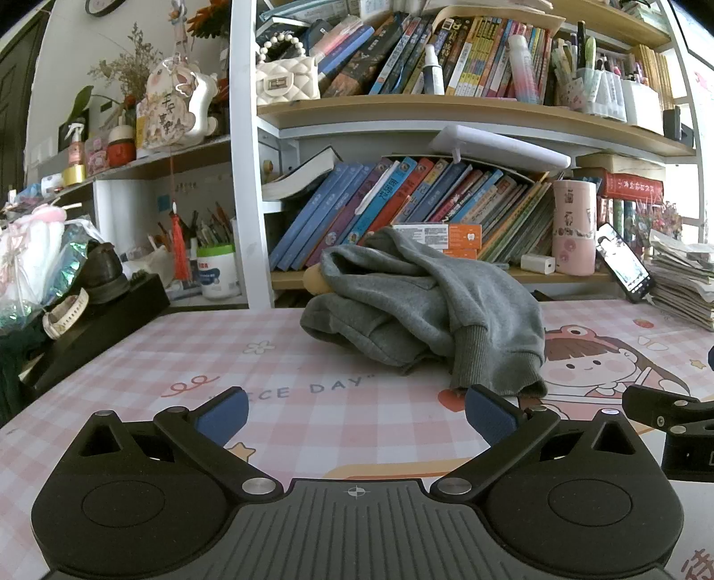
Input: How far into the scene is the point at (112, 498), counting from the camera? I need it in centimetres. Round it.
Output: 4 cm.
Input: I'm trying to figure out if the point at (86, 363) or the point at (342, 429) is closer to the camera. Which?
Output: The point at (342, 429).
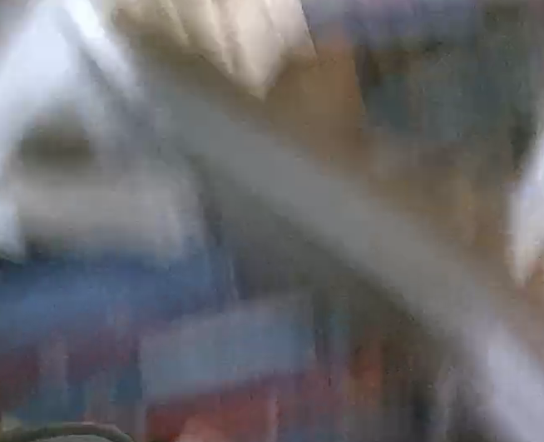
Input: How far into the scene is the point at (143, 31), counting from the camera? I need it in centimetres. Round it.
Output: 39 cm.
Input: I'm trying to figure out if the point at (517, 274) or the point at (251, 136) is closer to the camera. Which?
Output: The point at (517, 274).
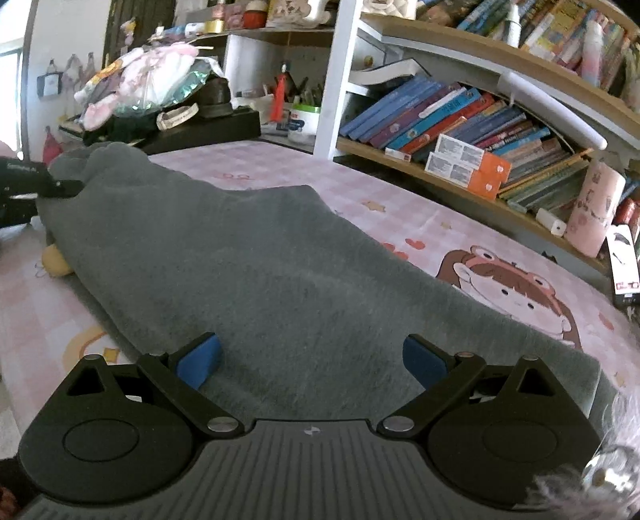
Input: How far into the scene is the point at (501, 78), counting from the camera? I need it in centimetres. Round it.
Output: 34 cm.
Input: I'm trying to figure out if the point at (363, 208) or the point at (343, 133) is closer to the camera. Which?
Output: The point at (363, 208).
